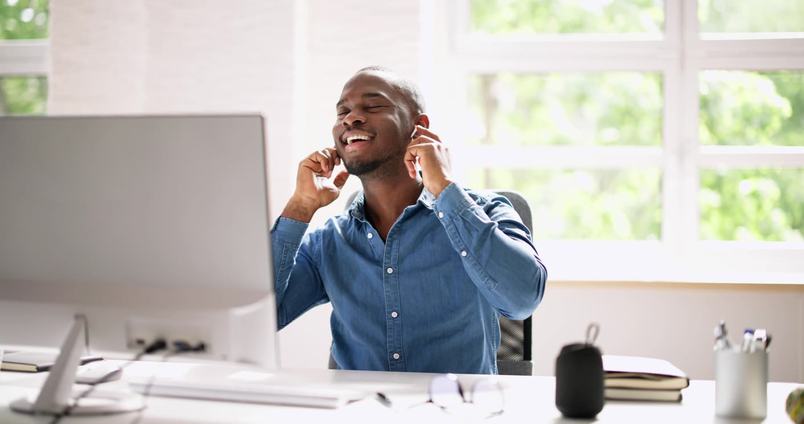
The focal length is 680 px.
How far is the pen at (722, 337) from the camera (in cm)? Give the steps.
Edge pixels: (722, 320), (722, 349)
True size parallel to the image plane ≈ 4.7 cm
Size in the image = 349 - 320 = 29 px
Distance = focal length · true size / size in the image = 680 · 4.7 / 29 = 110.2 cm
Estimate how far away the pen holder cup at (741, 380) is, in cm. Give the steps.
Edge pixels: (741, 350), (741, 420)
True size parallel to the image plane ≈ 10.8 cm
Size in the image = 420 - 350 = 70 px
Distance = focal length · true size / size in the image = 680 · 10.8 / 70 = 104.9 cm
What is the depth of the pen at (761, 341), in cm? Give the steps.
Edge pixels: (763, 328), (763, 350)
True size parallel to the image plane ≈ 3.6 cm
Size in the image = 350 - 328 = 22 px
Distance = focal length · true size / size in the image = 680 · 3.6 / 22 = 111.3 cm
